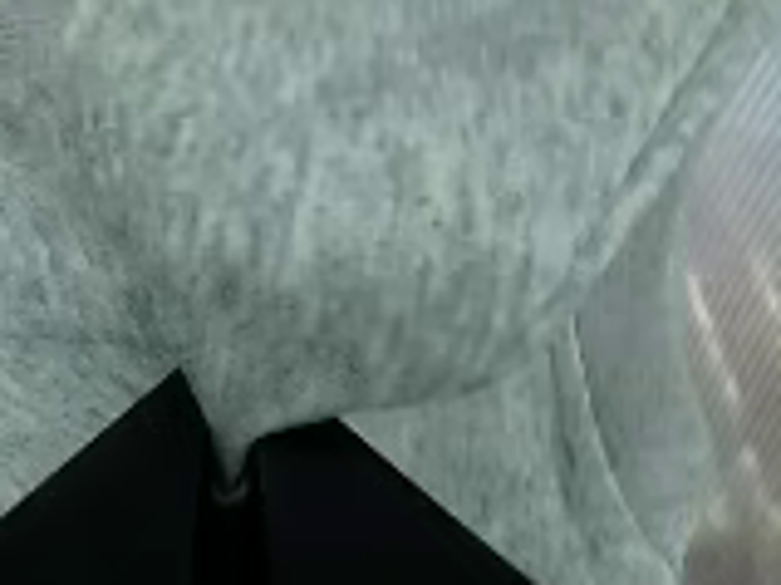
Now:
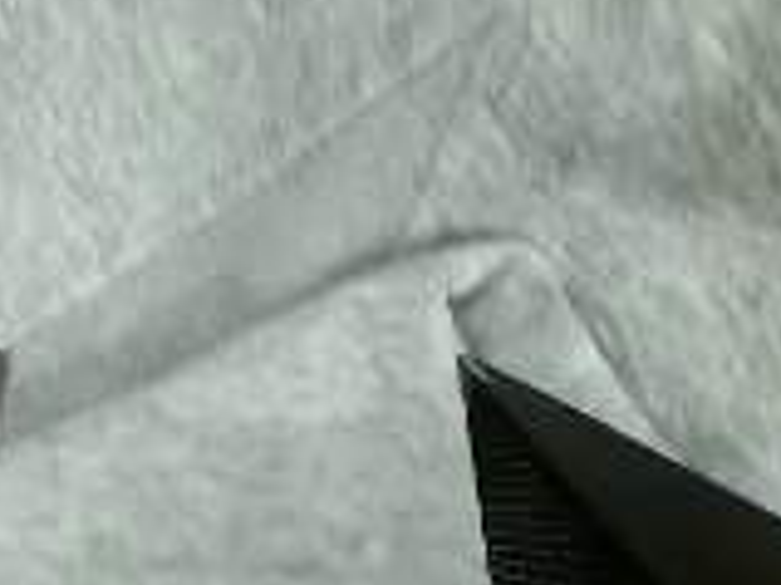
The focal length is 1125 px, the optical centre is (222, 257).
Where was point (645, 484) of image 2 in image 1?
on the gripper
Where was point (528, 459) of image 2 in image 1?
on the gripper
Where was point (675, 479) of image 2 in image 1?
on the gripper
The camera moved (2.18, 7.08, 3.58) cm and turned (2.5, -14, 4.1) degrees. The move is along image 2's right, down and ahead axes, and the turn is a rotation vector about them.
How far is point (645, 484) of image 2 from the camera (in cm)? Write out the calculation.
Match in image 1: it moves with the camera, so can't triangulate
Estimated depth ≈ 9.0 cm
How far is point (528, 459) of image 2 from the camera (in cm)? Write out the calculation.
Match in image 1: it moves with the camera, so can't triangulate
Estimated depth ≈ 9.9 cm
